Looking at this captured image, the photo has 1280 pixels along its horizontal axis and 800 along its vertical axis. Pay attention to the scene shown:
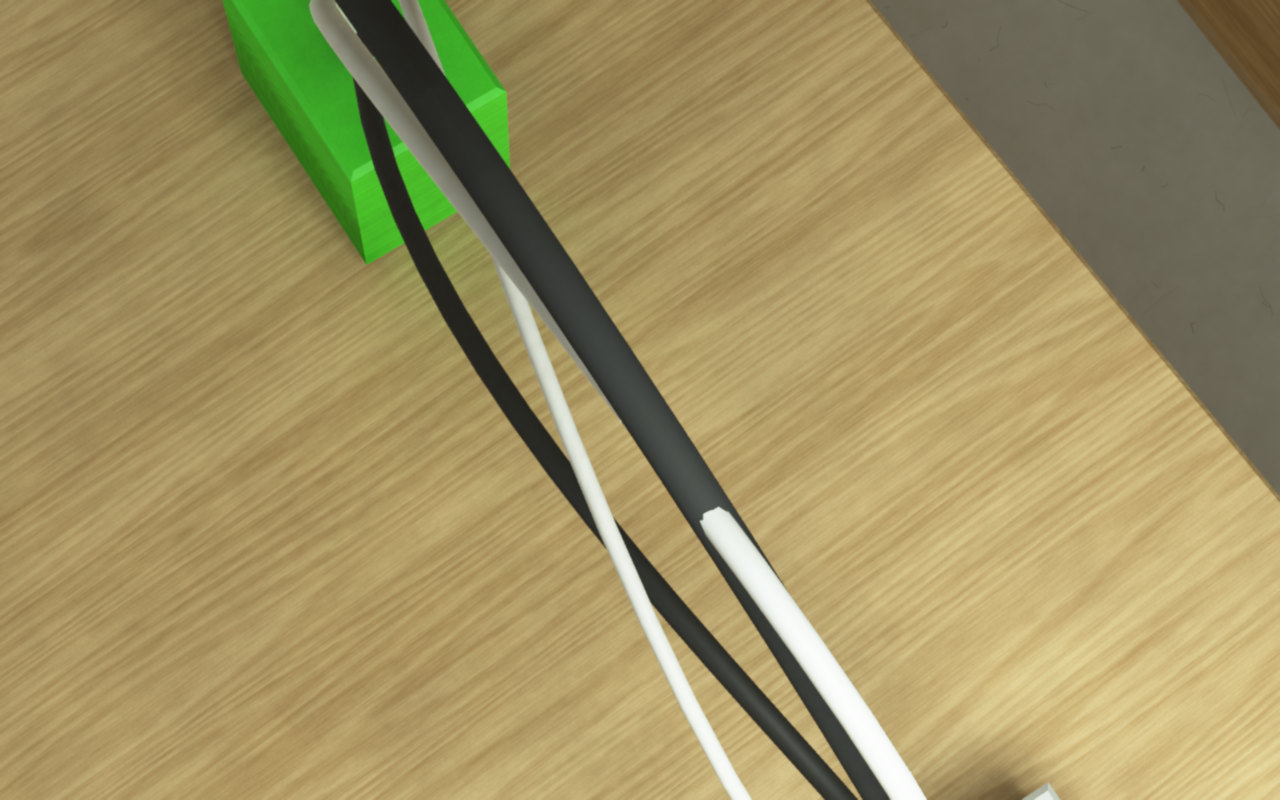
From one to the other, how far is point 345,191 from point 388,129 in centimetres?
2.8

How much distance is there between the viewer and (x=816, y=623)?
2.960 feet

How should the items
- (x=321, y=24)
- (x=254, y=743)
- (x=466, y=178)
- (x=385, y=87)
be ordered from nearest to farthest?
(x=466, y=178) < (x=385, y=87) < (x=321, y=24) < (x=254, y=743)

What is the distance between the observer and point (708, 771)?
889 mm

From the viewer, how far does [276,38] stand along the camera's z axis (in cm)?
87.0

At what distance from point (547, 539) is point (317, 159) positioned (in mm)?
131

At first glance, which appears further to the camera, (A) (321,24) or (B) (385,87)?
(A) (321,24)

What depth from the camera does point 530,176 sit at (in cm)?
94.0

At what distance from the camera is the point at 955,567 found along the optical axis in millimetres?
908

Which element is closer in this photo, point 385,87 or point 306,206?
point 385,87

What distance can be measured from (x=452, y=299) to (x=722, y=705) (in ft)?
0.58

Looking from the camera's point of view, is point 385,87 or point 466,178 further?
point 385,87

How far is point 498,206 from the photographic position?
0.62 metres

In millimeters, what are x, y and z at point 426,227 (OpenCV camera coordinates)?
(-65, -52, 930)

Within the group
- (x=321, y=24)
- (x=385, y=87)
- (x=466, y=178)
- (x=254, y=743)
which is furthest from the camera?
(x=254, y=743)

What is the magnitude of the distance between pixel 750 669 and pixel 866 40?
8.02 inches

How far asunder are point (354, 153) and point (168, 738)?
0.18m

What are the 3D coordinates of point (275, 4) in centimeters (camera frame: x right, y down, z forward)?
(-10.4, -11.3, 87.3)

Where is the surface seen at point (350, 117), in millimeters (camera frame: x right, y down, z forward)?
(-82, -80, 864)

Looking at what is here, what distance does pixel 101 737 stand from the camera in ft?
2.91

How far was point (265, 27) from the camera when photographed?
0.87 metres

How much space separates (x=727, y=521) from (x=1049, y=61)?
101.8 cm

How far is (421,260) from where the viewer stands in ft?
2.60
